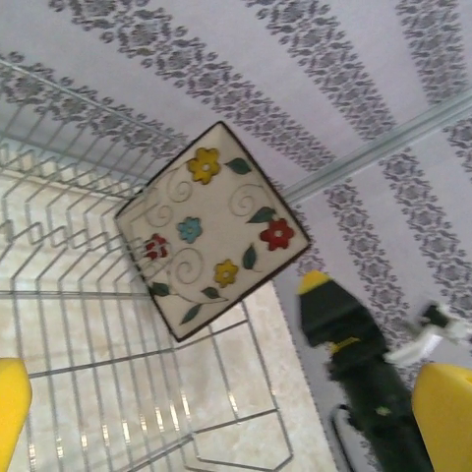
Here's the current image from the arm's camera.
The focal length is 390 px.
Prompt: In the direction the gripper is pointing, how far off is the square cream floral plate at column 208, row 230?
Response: Around 15.2 inches

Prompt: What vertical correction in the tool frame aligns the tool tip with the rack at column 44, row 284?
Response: Down by 6.4 inches

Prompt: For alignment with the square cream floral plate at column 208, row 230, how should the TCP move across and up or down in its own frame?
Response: Left by 0.6 inches; down by 5.5 inches

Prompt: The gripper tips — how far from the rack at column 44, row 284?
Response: Around 15.4 inches

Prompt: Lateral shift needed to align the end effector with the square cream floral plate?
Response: Left by 0.6 inches

